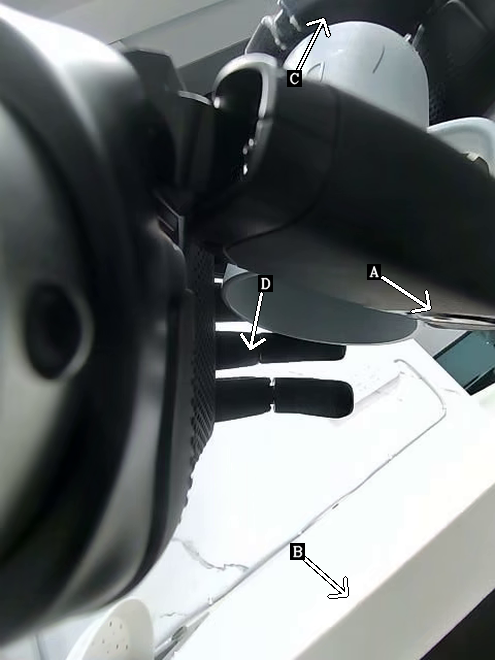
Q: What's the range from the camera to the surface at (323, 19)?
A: 14.4 cm.
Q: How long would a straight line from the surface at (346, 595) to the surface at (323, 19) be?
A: 30.2 cm.
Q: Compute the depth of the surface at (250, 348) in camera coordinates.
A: 15.9 cm.
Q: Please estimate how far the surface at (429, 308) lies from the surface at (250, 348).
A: 9.4 cm.
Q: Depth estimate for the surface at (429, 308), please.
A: 8.0 cm.
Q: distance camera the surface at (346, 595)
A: 18.0 cm.
